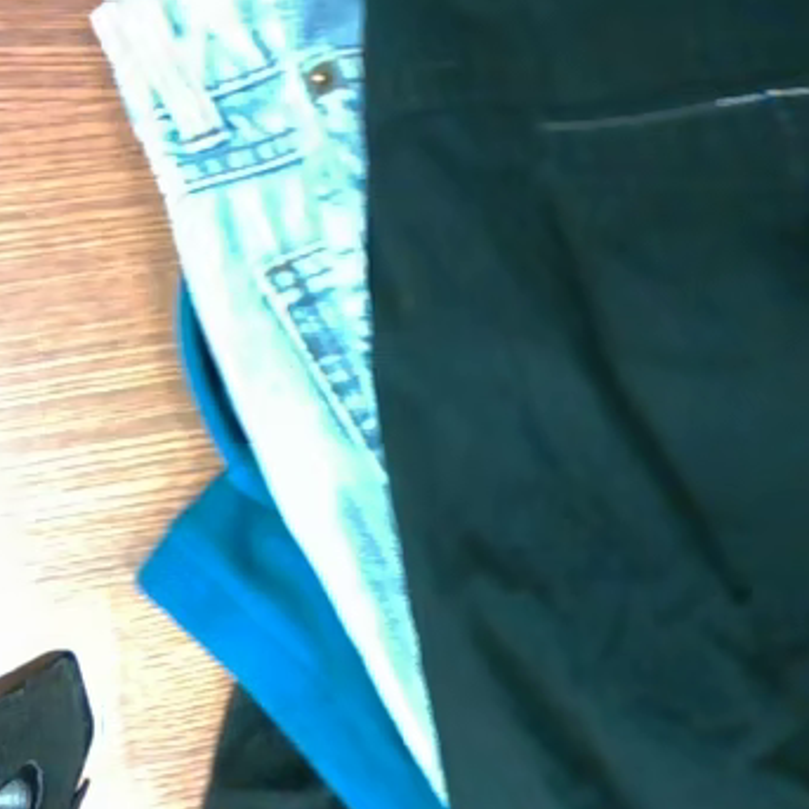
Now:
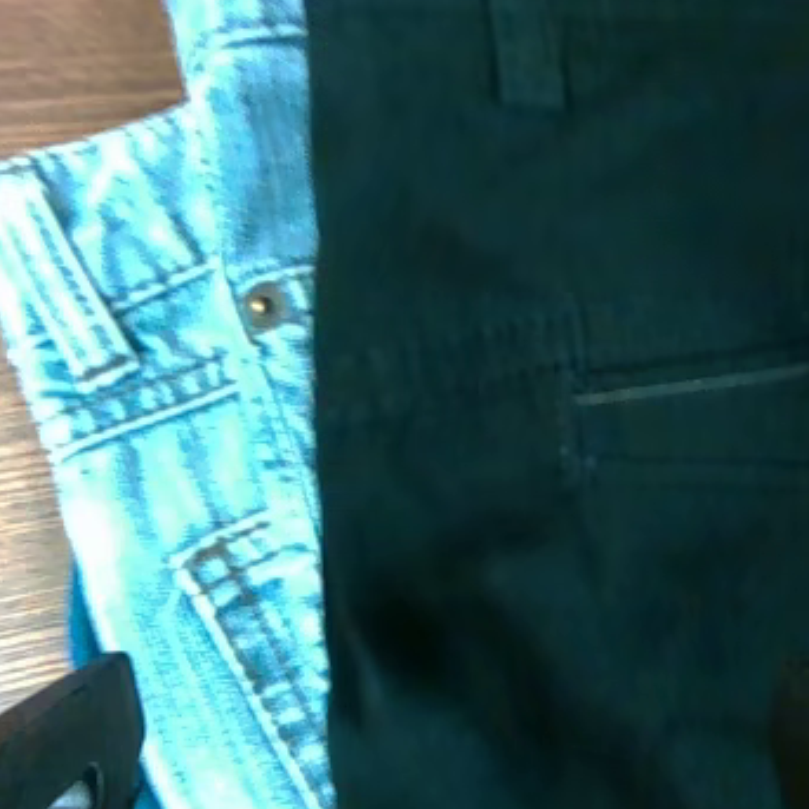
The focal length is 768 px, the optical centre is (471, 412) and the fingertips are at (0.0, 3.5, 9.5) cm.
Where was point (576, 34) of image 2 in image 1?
out of view
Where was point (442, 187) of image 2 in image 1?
out of view
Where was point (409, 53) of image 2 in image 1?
out of view
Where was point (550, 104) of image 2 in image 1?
out of view
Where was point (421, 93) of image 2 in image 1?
out of view
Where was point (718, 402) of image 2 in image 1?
[638, 131]
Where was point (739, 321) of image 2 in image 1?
[655, 75]
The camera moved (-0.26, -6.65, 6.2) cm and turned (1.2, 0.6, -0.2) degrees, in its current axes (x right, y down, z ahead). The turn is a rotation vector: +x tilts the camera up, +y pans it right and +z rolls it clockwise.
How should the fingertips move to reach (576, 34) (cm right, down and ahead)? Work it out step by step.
In image 1: out of view, so can't triangulate
Depth ≈ 13.3 cm
Right of the camera = (x - centre x) · depth / focal length = (576 - 471) · 13.3 / 768 = 1.8 cm
Down from the camera = (y - centre y) · depth / focal length = (34 - 412) · 13.3 / 768 = -6.5 cm
Offset = (right, down, depth) - fingertips = (1.8, -6.5, 13.3) - (0.0, 3.5, 9.5) = (1.8, -10.0, 3.8) cm
Between the fingers? no
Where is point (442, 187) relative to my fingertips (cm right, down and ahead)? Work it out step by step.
In image 1: out of view, so can't triangulate
Depth ≈ 12.7 cm
Right of the camera = (x - centre x) · depth / focal length = (442 - 471) · 12.7 / 768 = -0.5 cm
Down from the camera = (y - centre y) · depth / focal length = (187 - 412) · 12.7 / 768 = -3.7 cm
Offset = (right, down, depth) - fingertips = (-0.5, -3.7, 12.7) - (0.0, 3.5, 9.5) = (-0.5, -7.2, 3.2) cm
Between the fingers? no
